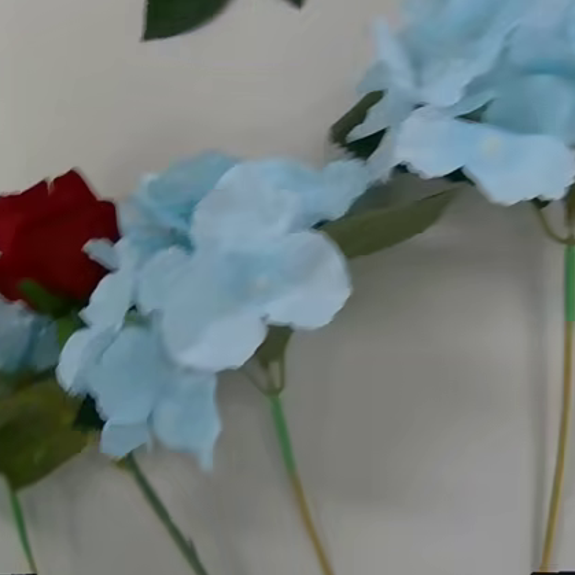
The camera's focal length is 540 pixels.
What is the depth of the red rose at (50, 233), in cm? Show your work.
Real size ≈ 6.5 cm
Opposite edges: (1, 294), (88, 188)
Apparent size = √((88 - 1)² + (294 - 188)²) = 137 px
Distance from the camera = focal length × real size / apparent size = 540 × 6.5 / 137 = 25.6 cm
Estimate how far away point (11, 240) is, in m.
0.25
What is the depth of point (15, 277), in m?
0.25
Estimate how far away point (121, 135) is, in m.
0.32
